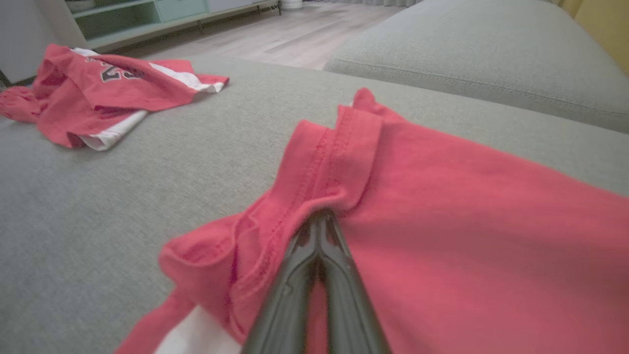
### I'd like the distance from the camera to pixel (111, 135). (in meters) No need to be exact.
Approx. 0.20 meters.

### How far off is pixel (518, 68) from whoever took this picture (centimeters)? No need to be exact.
Approx. 37 centimeters.

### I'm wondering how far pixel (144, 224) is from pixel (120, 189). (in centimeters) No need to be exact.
Approx. 4 centimeters.

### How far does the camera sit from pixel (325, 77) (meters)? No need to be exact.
Approx. 0.29 meters.

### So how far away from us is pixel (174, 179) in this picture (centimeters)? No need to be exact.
Approx. 16 centimeters.

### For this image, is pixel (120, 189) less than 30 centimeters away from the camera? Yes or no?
Yes.

